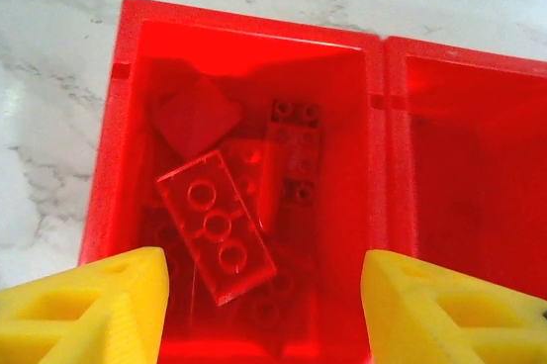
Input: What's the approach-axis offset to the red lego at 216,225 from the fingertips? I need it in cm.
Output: 7.1cm
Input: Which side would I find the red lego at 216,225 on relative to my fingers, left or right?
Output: left
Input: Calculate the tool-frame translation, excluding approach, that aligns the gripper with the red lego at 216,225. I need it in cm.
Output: left 2.4cm and down 4.7cm
